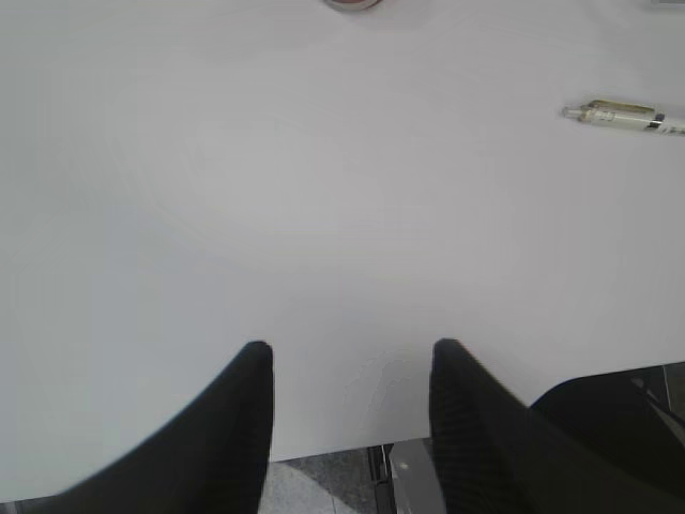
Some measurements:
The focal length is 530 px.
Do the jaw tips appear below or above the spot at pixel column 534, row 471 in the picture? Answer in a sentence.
In the picture, the jaw tips are above the spot at pixel column 534, row 471.
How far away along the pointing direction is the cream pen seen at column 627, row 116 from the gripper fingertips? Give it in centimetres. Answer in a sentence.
In the pointing direction, the distance still to close between the jaws and the cream pen seen at column 627, row 116 is 24.7 centimetres.
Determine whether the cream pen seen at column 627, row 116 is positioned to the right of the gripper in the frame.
yes
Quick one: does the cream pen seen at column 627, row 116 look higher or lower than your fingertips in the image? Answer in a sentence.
In the image, the cream pen seen at column 627, row 116 appears higher than the fingertips.
